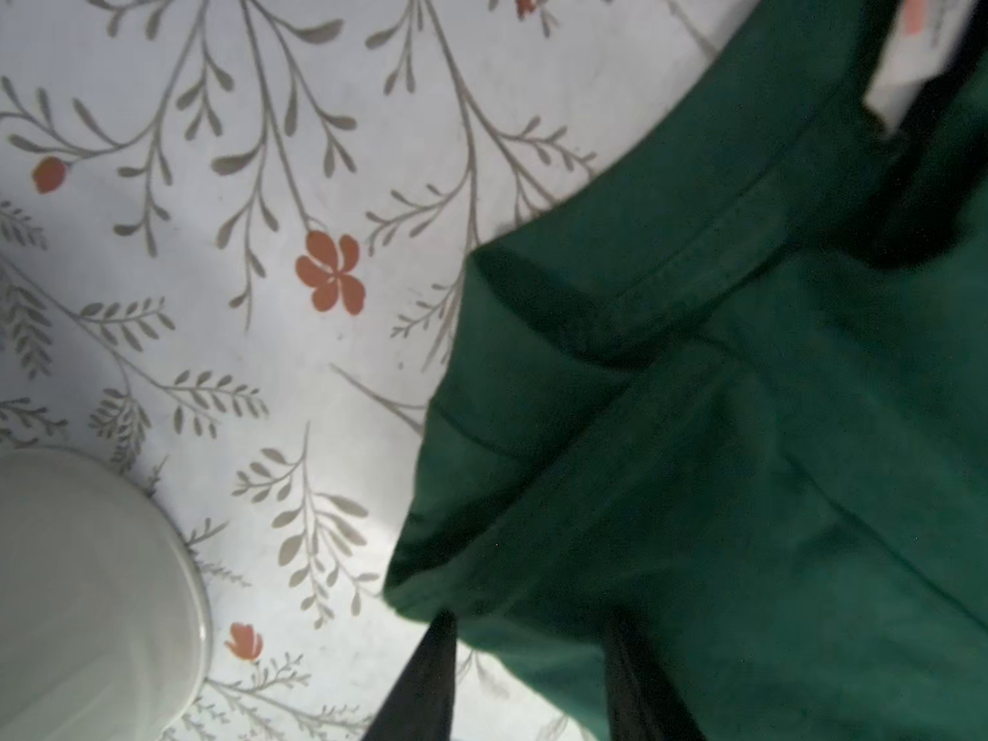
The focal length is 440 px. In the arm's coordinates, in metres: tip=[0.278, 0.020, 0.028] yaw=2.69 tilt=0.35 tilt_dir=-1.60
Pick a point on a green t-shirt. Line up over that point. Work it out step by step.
Green t-shirt: pixel (818, 335)
Where the gripper would land: (533, 594)
Gap right in the image: about 0.055 m
Gap up in the image: about 0.061 m
Image right, in the arm's axes = (cos(yaw), sin(yaw)) = (cos(2.69), sin(2.69)) = (-0.900, 0.436)
Image up, in the arm's axes = (-sin(yaw), cos(yaw)) = (-0.436, -0.900)
Move = gap right * image right + gap up * image up = 0.055 * (-0.900, 0.436) + 0.061 * (-0.436, -0.900) = (-0.076, -0.031) m
Goal = tip + move = (0.278, 0.020) + (-0.076, -0.031) = (0.202, -0.011) m
Distance to move = sqrt((-0.076)^2 + (-0.031)^2) = 0.082 m
Lined up to begin with (within 0.02 m)? 0.082 >= 0.02, so no
